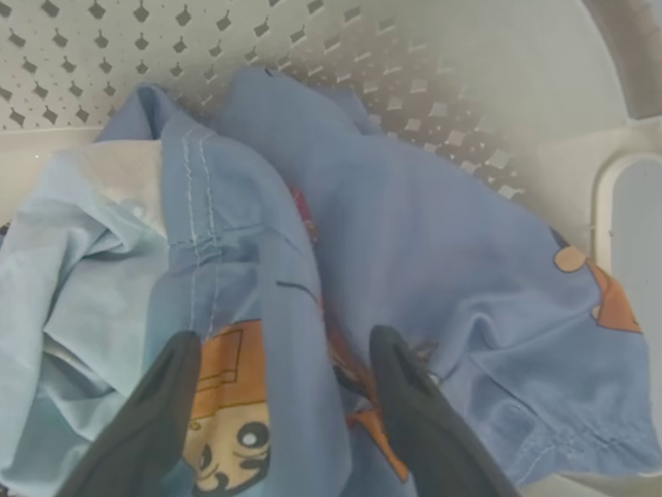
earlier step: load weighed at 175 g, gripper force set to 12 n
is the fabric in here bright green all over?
no, it's mostly blue

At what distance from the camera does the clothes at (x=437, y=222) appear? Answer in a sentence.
Along the camera's viewing axis, the clothes at (x=437, y=222) is 0.135m out.

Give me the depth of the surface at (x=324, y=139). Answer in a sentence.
The z-distance from the camera to the surface at (x=324, y=139) is 0.139m.

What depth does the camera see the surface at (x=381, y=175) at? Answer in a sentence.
Looking through the camera, the surface at (x=381, y=175) is about 0.132m away.

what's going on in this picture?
two dark gripper fingers are over some crumpled blue fabric with cartoon prints, lying in a pale plastic container with small holes in its side.

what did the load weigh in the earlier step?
175 g

